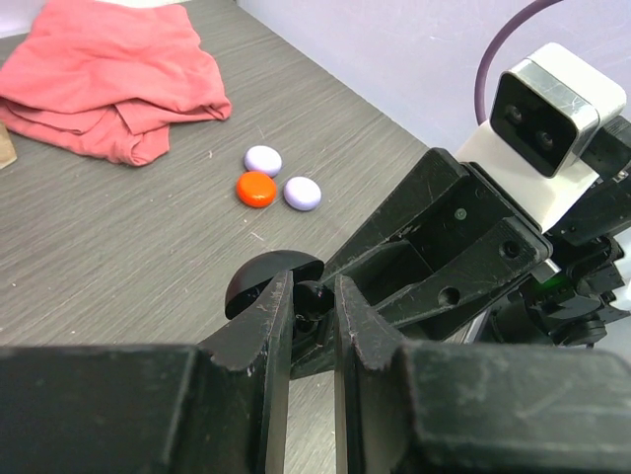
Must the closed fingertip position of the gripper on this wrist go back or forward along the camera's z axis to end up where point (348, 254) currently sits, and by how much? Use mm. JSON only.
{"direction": "forward", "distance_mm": 39}

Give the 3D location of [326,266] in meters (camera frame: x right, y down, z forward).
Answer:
(0.005, 0.013, 0.185)

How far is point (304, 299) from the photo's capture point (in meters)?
0.16

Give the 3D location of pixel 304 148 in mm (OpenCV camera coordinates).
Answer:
(-17, -132, 570)

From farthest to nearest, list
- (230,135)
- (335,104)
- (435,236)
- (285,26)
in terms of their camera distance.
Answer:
(285,26)
(335,104)
(230,135)
(435,236)

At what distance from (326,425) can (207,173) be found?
0.32 meters

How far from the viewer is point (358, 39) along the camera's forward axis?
27.07 inches

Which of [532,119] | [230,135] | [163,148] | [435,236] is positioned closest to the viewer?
[532,119]

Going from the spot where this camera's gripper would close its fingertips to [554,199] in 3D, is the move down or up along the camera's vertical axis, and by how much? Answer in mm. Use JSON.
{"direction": "up", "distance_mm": 34}

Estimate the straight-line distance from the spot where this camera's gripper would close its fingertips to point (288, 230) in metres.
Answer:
0.33

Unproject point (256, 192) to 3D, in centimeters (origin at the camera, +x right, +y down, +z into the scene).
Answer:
(-7.1, -5.6, 46.6)

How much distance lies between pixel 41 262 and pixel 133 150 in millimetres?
161

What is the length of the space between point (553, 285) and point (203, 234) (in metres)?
0.34

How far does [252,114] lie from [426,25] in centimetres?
31.3

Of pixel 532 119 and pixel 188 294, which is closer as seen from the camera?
pixel 532 119

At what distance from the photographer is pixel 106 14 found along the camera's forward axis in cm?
54.5

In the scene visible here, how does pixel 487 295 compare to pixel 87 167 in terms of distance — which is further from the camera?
pixel 87 167

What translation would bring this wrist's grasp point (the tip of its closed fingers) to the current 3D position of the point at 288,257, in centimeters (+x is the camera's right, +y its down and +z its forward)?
(-0.9, -0.9, 1.4)

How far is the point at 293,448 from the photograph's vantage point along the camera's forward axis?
0.34 m

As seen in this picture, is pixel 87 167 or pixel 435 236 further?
pixel 87 167

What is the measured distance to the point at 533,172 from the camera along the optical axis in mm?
178

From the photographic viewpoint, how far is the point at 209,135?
0.52 m

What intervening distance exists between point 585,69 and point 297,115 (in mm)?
499

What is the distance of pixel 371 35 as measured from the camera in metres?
0.67

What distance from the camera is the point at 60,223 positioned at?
386mm

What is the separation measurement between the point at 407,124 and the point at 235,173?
1.170 ft

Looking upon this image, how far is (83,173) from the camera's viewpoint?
42.6cm
